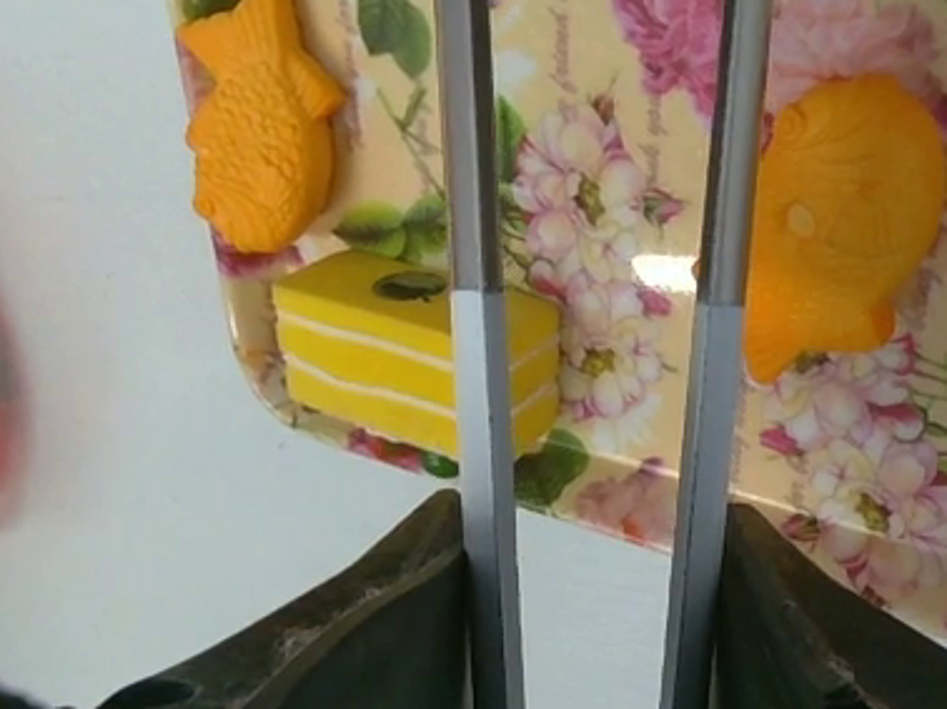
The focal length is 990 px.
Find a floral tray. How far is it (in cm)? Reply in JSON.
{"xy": [918, 522], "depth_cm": 20.4}
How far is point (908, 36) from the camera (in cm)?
16.5
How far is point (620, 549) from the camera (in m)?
0.252
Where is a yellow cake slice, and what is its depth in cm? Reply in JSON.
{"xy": [379, 351], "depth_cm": 22.1}
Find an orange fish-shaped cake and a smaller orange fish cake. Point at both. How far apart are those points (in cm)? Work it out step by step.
Orange fish-shaped cake: pixel (843, 221), depth ≈ 16.4 cm
Smaller orange fish cake: pixel (261, 108), depth ≈ 22.4 cm
Gap in the image plane ≈ 12.4 cm
Depth gap = 22.4 − 16.4 = 6.0 cm
Straight-line distance = √(gap in the image plane² + depth gap²) = √(12.4² + 6.0²) = 13.8 cm
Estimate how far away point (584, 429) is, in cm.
23.8
